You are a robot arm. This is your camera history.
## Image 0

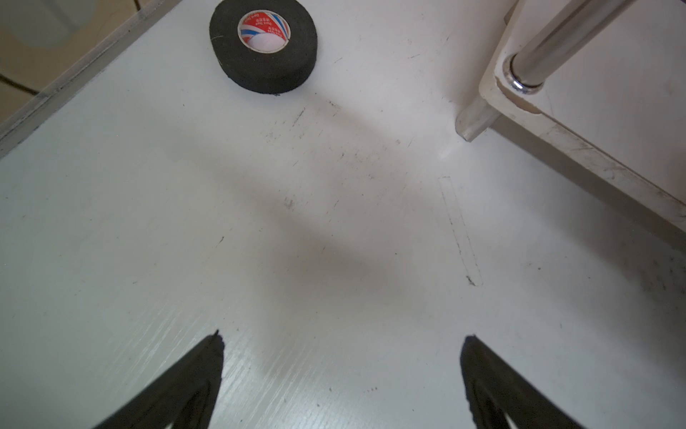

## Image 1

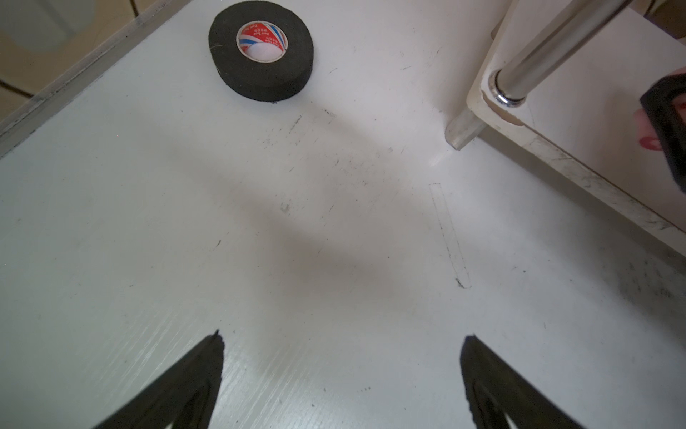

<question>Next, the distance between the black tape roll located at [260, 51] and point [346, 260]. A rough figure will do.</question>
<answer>8 in</answer>
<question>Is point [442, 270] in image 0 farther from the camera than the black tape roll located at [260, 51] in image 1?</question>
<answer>no</answer>
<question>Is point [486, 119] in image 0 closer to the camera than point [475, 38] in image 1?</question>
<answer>yes</answer>
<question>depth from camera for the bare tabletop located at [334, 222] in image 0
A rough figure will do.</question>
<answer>8 in</answer>
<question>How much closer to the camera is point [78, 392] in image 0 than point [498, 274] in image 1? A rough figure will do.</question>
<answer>3 in</answer>
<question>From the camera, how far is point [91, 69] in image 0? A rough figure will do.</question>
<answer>8 in</answer>
